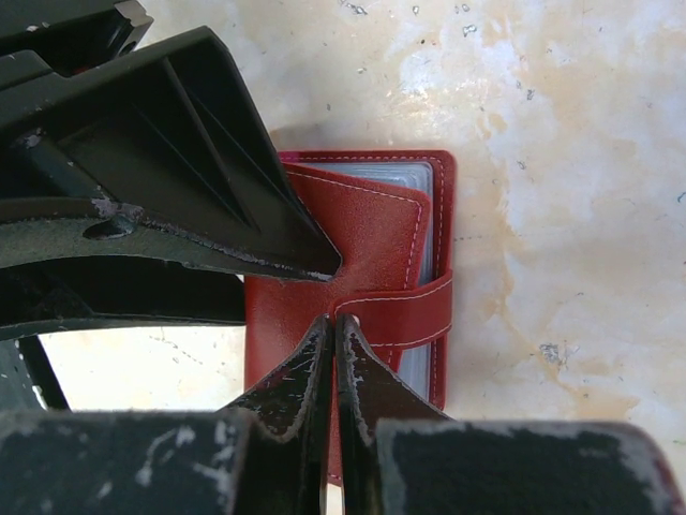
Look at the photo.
### How big is the depth gap between pixel (x=125, y=46) and pixel (x=77, y=133) in millimetres? Return JSON.
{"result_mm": 22}

### Can you tell me which is farther away, pixel (x=343, y=340) or pixel (x=176, y=370)? Return JSON.
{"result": "pixel (x=176, y=370)"}

### Determine whether pixel (x=458, y=364) is located at a distance greater than 80 mm from the camera. Return JSON.
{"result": true}

### How much more depth does pixel (x=535, y=379) have than pixel (x=107, y=93) in millimetres? Return JSON.
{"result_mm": 74}

### How far from pixel (x=458, y=364) is pixel (x=176, y=370) in millimetres? Return JSON.
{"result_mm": 141}

